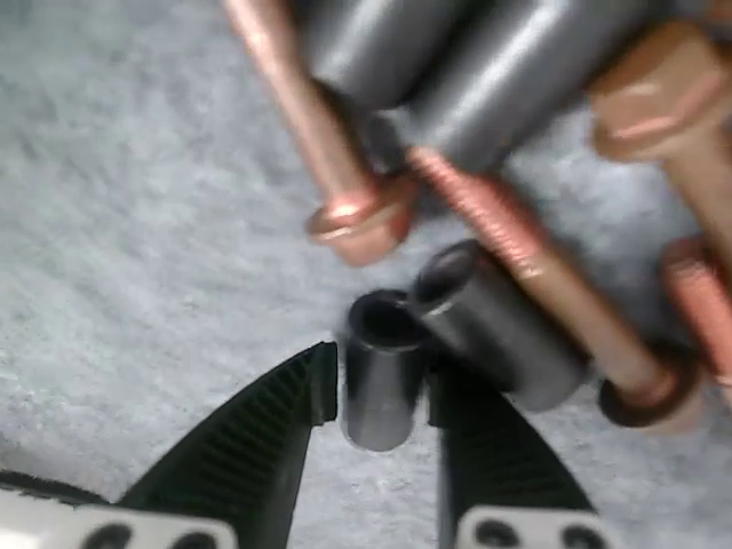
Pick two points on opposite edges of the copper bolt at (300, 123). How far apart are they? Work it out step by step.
Real span ≈ 3.6 cm
Edges: (250, 54), (391, 250)
Span in the image = √((391 − 250)² + (250 − 54)²) = 241 px
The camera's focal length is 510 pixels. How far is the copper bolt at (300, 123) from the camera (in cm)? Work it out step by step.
Distance from the camera = focal length × real span ÷ span in the image = 510 × 3.6 ÷ 241 = 7.6 cm
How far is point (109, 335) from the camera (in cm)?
13.6
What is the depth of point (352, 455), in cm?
15.0
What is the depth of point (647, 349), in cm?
10.2
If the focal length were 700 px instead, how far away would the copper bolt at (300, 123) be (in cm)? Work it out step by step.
Distance from the camera = focal length × real span ÷ span in the image = 700 × 3.6 ÷ 241 = 10.5 cm
